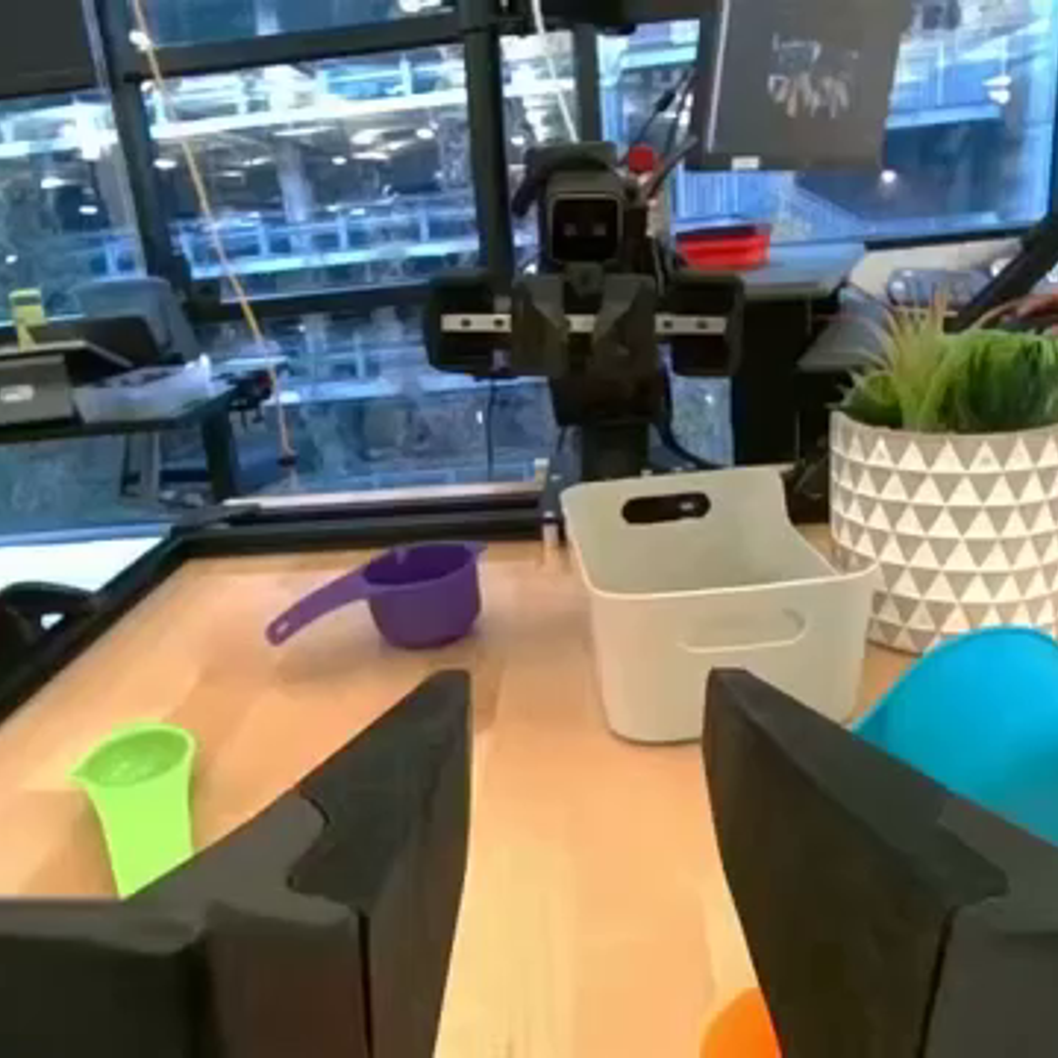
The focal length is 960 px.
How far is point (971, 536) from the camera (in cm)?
48.7
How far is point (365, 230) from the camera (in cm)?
327.5
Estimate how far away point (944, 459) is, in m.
0.480
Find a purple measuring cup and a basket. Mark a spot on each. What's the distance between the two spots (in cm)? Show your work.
Purple measuring cup: pixel (418, 586), depth ≈ 57.5 cm
Basket: pixel (718, 598), depth ≈ 42.4 cm
Offset in the image plane ≈ 14.6 cm
Depth offset = 57.5 - 42.4 = 15.1 cm
Total distance = √(offset in the image plane² + depth offset²) = √(14.6² + 15.1²) = 21.0 cm
